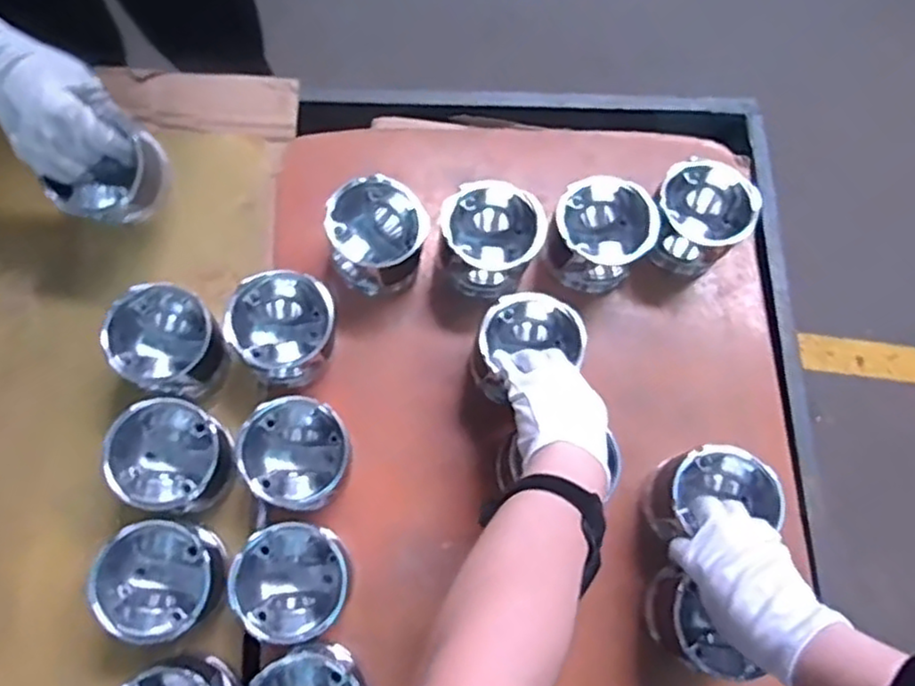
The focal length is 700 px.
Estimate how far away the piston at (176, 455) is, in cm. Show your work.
Opposite edges: (102, 455), (233, 455)
True size ≈ 11.7 cm
Apparent size = 233 - 102 = 131 px
Distance from the camera = focal length * true size / apparent size = 700 * 11.7 / 131 = 62.5 cm
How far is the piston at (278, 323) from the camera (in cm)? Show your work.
Opposite edges: (278, 270), (278, 388)
True size ≈ 11.5 cm
Apparent size = 388 - 270 = 118 px
Distance from the camera = focal length * true size / apparent size = 700 * 11.5 / 118 = 68.2 cm
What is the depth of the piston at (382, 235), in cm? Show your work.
Opposite edges: (376, 173), (376, 296)
True size ≈ 12.3 cm
Apparent size = 296 - 173 = 123 px
Distance from the camera = focal length * true size / apparent size = 700 * 12.3 / 123 = 70.0 cm
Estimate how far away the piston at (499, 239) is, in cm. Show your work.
Opposite edges: (492, 180), (492, 300)
True size ≈ 12.1 cm
Apparent size = 300 - 180 = 120 px
Distance from the camera = focal length * true size / apparent size = 700 * 12.1 / 120 = 70.6 cm
